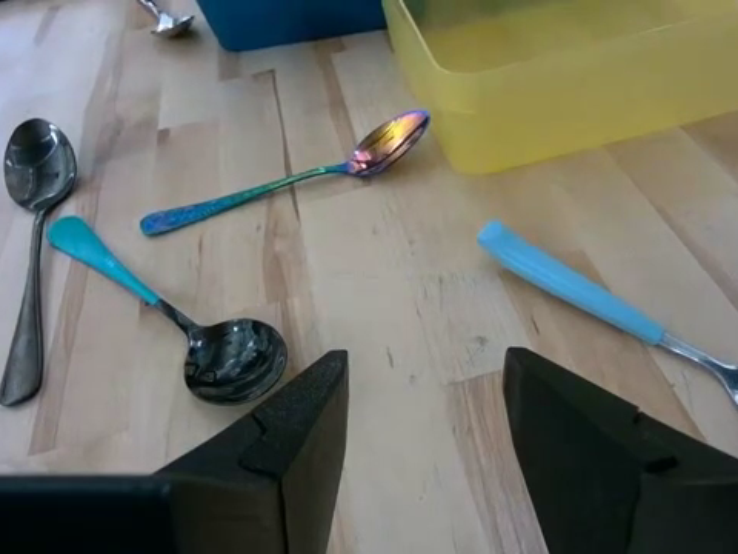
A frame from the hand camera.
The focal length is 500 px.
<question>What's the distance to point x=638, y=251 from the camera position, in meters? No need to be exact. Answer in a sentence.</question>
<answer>That's 0.23 m.</answer>
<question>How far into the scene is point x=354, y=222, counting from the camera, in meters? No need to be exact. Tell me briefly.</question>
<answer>0.27 m or so.</answer>
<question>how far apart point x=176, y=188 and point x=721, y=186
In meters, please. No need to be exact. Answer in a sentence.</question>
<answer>I get 0.30 m.</answer>
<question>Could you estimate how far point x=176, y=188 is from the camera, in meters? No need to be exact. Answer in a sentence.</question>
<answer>It's about 0.31 m away.</answer>
